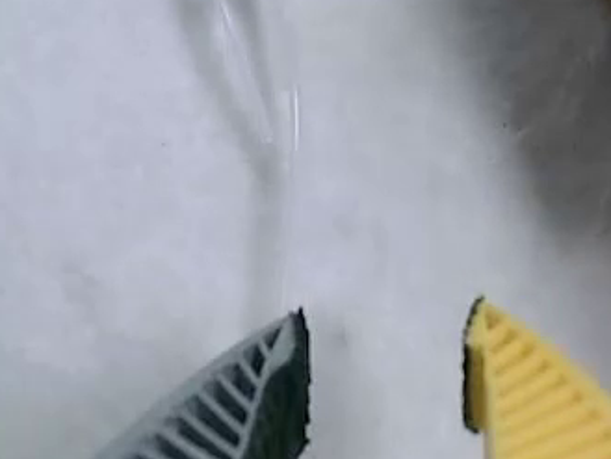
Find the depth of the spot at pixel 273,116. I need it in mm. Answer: about 192 mm
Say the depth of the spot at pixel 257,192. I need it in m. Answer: about 0.187 m
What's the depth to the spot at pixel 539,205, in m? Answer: about 0.175 m
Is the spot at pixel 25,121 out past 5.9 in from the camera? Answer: yes
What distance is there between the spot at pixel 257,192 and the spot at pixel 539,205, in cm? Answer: about 6.1 cm
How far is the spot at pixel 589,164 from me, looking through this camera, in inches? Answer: about 6.9 in
